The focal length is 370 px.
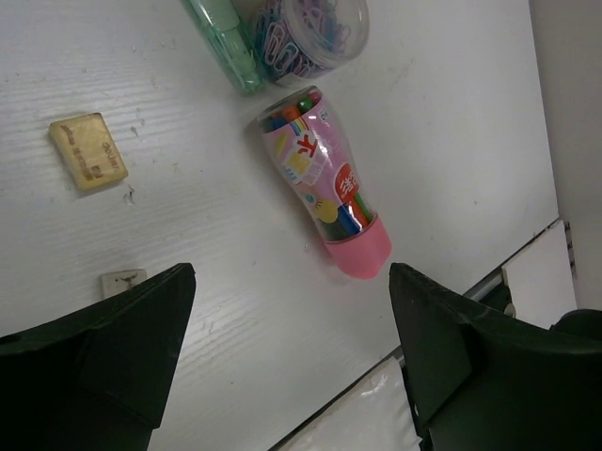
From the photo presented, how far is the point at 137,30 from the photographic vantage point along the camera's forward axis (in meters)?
0.197

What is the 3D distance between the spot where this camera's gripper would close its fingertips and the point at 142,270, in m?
0.086

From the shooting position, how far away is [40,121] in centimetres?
17.1

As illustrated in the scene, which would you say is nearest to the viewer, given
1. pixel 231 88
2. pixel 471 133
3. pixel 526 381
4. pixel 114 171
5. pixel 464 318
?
pixel 526 381

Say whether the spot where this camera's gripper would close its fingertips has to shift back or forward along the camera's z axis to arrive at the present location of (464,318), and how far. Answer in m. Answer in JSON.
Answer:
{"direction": "back", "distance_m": 0.063}

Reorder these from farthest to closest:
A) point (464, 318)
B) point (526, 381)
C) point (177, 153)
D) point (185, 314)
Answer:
1. point (177, 153)
2. point (185, 314)
3. point (464, 318)
4. point (526, 381)

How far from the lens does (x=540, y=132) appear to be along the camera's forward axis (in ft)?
1.658

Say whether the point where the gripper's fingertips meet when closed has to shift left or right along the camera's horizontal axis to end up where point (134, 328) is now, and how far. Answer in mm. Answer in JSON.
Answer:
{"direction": "left", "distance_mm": 39}

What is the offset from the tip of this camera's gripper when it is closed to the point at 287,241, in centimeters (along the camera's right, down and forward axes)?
(-0.5, -0.9, 10.4)

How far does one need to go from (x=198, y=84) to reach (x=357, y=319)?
0.204 m

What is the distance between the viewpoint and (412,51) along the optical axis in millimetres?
339

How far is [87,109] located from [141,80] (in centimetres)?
3.3

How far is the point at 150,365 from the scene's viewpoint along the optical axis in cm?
10.7

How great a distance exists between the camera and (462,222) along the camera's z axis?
385mm

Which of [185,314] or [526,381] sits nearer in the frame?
[526,381]

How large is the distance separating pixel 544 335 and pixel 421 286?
0.136 ft

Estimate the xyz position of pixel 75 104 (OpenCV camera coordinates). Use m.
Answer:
(-0.112, -0.062, 0.179)

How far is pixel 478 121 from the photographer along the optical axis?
407 mm

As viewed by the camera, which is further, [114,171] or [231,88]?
[231,88]

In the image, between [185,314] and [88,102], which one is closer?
[185,314]

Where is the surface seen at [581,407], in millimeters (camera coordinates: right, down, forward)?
(39, 25, 51)

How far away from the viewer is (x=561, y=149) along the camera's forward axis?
0.523 meters

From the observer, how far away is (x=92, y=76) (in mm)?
184

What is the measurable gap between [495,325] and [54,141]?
19.7cm

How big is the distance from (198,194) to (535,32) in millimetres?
538

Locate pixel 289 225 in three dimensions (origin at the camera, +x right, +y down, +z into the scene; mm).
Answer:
(-10, -4, 254)

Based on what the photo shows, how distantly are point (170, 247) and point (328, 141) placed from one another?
0.111 meters
